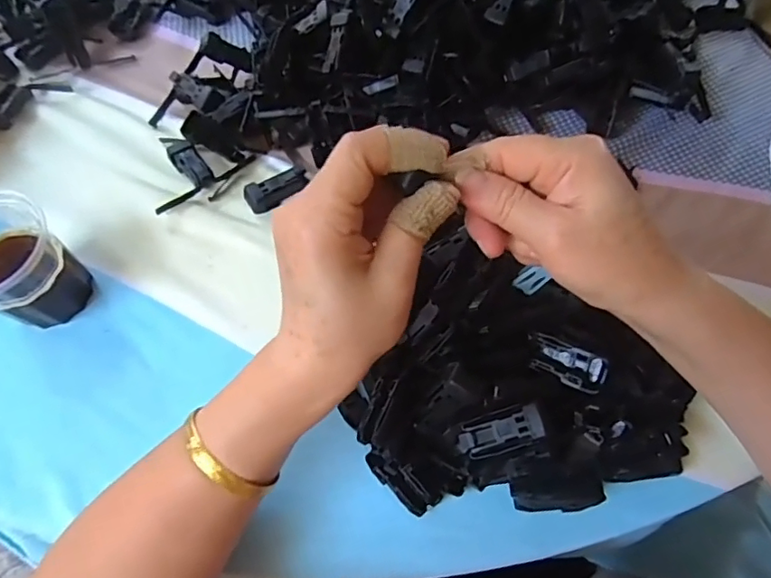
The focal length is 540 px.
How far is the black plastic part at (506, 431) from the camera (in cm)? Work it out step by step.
Edges: (457, 447), (542, 419)
Physical span ≈ 4.7 cm
Span in pixels = √((542 - 457)² + (447 - 419)²) = 89 px
Distance = focal length × physical span / span in pixels = 540 × 4.7 / 89 = 28.5 cm
